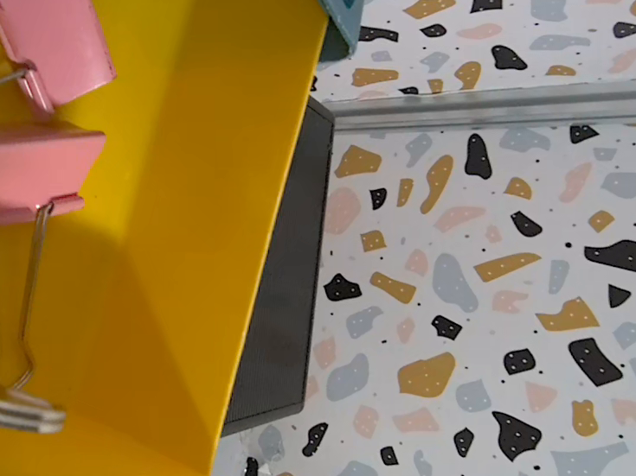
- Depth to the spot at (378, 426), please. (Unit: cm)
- Around 70.5 cm.
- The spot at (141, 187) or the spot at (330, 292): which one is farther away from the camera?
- The spot at (330, 292).
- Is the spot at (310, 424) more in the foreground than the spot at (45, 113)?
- No.
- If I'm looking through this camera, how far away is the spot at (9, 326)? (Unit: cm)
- Around 16.0 cm.
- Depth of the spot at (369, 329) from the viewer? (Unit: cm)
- Around 73.0 cm.
